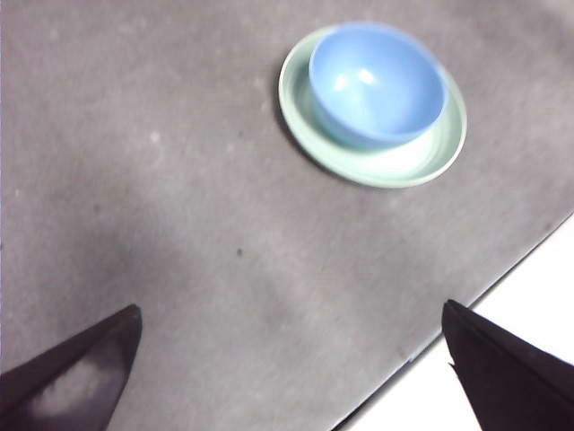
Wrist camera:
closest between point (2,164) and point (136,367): point (136,367)
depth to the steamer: can't see any steamer
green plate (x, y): (395,165)
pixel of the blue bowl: (377,83)
